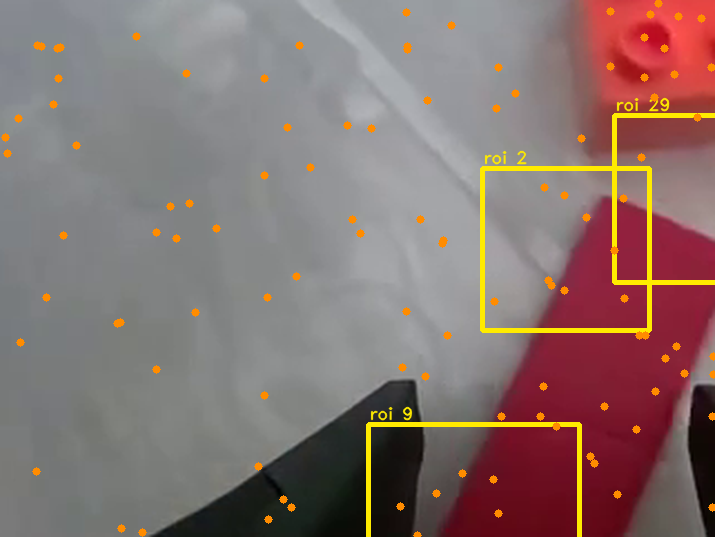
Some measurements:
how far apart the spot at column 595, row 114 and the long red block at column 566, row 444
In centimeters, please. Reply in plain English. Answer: 5.4 cm
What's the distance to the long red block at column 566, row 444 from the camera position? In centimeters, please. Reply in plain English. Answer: Depth: 10.5 cm.
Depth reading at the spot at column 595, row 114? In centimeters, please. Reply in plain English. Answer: 11.7 cm, roughly.
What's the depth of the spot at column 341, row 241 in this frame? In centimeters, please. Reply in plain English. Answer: Roughly 13.6 cm from the viewpoint.
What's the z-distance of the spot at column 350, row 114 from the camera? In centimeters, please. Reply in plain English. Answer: The spot at column 350, row 114 sits about 14.3 cm away.
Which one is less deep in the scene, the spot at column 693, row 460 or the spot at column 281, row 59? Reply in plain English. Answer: It looks like the spot at column 693, row 460 is nearer.
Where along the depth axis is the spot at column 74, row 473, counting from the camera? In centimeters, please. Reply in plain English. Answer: It's roughly 13.4 cm from the lens.
